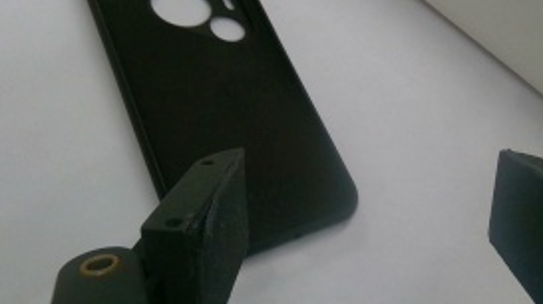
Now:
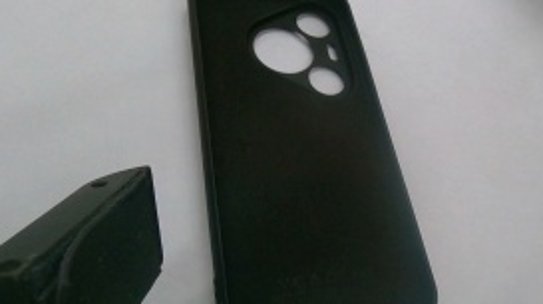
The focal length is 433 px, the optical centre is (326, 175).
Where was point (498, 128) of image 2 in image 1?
[461, 243]
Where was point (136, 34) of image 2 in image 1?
[15, 230]
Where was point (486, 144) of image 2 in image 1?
[452, 269]
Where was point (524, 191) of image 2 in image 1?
out of view
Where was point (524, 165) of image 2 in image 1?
[493, 286]
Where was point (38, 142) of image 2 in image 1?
out of view
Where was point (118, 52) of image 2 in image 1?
out of view
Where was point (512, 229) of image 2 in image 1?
out of view
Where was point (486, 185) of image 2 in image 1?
out of view
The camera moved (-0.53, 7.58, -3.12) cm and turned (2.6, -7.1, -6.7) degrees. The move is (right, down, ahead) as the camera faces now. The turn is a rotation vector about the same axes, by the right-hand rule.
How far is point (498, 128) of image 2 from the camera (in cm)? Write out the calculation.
Same point in image 1: (461, 243)
Lens distortion: small
Corrected for the turn = (461, 243) rotated by (-2.6, 7.1, 6.7) degrees = (513, 286)
Parallax in y = 286 - 128 = 158 px
Pixels from centre = 286 - 175 = 111 px
Depth = (focal length * move down - pixels from centre * move ahead) / parallax = (433 * 7.58 - 111 * (-3.12)) / 158 = (3282.14 - (-346.32)) / 158 = 3628.46 / 158 = 23.0 cm
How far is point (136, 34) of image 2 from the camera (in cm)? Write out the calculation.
Same point in image 1: (15, 230)
Lens distortion: small
Corrected for the turn = (15, 230) rotated by (-2.6, 7.1, 6.7) degrees = (84, 214)
Parallax in y = 214 - 34 = 180 px
Pixels from centre = 214 - 175 = 39 px
Depth = (focal length * move down - pixels from centre * move ahead) / parallax = (433 * 7.58 - 39 * (-3.12)) / 180 = (3282.14 - (-121.68)) / 180 = 3403.82 / 180 = 18.9 cm
